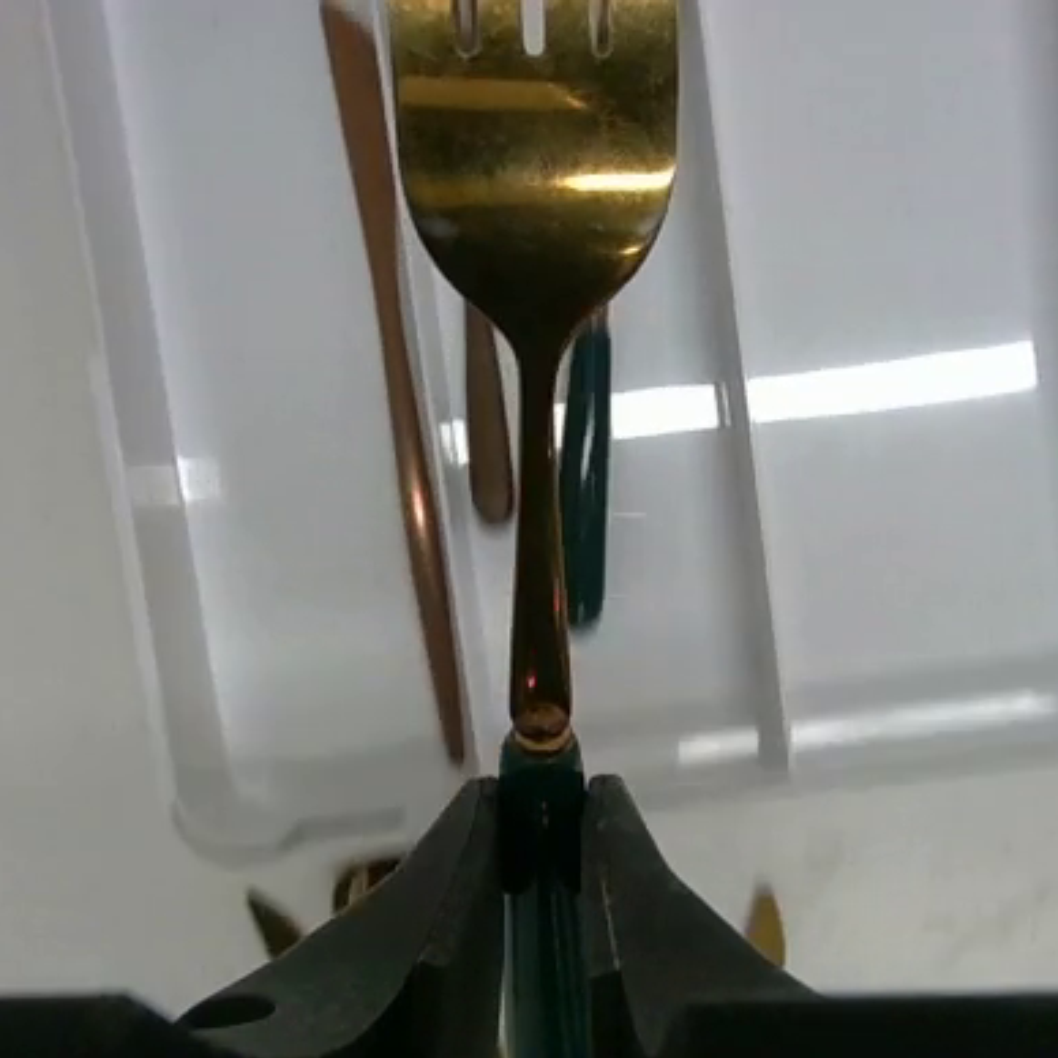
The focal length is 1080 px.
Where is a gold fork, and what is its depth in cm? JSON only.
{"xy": [535, 156], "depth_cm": 12.0}
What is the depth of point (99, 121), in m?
0.298
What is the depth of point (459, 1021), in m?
0.092
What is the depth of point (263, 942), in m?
0.323
